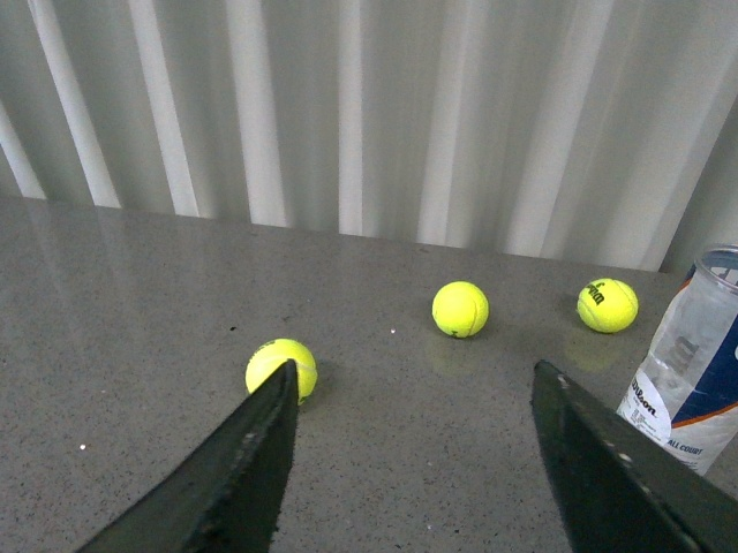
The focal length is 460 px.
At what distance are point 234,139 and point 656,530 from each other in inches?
30.54

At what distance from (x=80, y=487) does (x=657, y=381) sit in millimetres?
468

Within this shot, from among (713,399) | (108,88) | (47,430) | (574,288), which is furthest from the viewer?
(108,88)

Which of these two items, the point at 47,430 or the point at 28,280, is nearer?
the point at 47,430

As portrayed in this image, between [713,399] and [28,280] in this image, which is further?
[28,280]

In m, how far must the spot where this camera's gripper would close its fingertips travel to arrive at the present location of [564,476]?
0.04

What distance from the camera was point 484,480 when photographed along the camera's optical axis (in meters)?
0.39

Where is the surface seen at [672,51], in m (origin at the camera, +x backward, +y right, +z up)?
(-0.581, 0.388, 0.296)

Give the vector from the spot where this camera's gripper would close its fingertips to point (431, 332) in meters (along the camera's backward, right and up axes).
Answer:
(-0.465, 0.069, -0.039)

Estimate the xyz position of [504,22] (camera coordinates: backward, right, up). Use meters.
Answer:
(-0.589, 0.176, 0.337)

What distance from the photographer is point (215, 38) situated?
0.66m

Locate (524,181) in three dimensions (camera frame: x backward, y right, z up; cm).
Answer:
(-68.9, 23.4, 15.3)

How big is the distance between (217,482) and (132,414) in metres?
0.44

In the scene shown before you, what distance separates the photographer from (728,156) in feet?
2.12

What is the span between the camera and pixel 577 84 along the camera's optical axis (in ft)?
1.98

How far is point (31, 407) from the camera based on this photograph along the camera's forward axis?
441 mm

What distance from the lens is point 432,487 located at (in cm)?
38.5

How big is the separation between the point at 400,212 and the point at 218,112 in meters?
0.33

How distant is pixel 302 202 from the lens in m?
0.78

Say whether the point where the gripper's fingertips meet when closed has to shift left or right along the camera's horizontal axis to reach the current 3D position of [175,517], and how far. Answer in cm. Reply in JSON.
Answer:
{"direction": "left", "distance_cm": 3.4}

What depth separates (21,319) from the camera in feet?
1.82

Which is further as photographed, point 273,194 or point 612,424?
point 273,194

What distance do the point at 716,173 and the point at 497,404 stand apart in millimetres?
506

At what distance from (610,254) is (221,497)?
0.79 m

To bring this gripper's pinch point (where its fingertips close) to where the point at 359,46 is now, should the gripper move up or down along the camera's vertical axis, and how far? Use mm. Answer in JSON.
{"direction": "up", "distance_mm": 346}

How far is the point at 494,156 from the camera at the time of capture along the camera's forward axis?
0.69 m

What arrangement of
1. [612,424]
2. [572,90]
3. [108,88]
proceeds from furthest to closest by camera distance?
[108,88] > [572,90] > [612,424]
